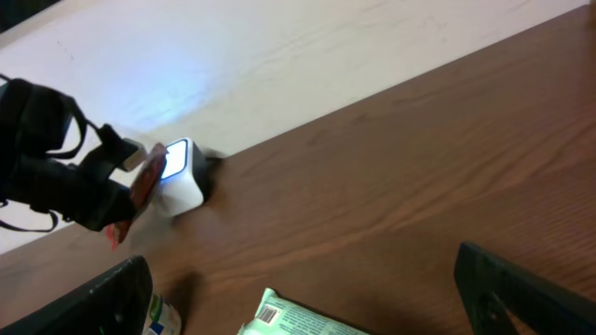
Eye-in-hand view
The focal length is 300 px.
**Question:** up or down, gripper frame, gripper line to the teal pack located at x=282, y=319, how far
[inches] A rough figure will do.
**Answer:** 6 inches down.

**Question:** What is the forward (approach-axis) distance from the jaw tips to the teal pack located at x=282, y=319? [inches] A rough figure will do.
**Answer:** 4 inches.

**Question:** Does reaching the teal pack located at x=282, y=319 mean moving the hand left or right?
**Answer:** Left.

